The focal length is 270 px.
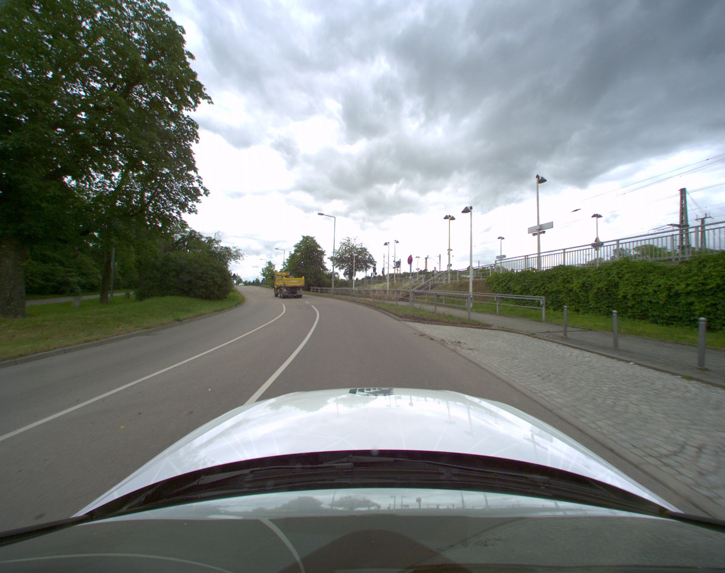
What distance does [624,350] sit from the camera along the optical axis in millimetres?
6176

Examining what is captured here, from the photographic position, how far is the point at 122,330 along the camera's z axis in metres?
9.63

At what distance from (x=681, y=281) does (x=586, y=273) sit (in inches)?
127

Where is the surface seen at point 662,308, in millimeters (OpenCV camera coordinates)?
(11053, 878, 10164)

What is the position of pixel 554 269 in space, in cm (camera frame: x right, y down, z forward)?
(997, -83, 1449)

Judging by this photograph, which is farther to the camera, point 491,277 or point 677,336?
point 491,277

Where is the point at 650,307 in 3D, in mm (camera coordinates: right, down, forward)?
(10970, 844, 10510)

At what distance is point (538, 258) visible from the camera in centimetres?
1558

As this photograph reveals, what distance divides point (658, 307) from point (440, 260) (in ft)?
196

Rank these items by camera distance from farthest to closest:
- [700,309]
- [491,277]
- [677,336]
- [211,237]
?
[211,237] → [491,277] → [700,309] → [677,336]

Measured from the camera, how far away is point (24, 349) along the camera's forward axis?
22.1ft

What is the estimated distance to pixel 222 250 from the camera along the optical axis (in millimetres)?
51701

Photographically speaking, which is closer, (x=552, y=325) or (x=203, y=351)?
(x=203, y=351)

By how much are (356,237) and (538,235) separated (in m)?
29.1

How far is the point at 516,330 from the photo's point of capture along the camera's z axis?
29.5 ft

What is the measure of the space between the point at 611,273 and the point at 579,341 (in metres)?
7.10

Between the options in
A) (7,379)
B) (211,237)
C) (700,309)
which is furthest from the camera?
(211,237)

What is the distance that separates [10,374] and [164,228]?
41.4 feet

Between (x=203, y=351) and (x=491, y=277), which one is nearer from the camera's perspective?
(x=203, y=351)

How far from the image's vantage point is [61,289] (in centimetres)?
2577

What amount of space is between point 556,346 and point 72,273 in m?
38.8

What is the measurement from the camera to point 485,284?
18.1 metres

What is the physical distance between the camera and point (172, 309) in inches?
583
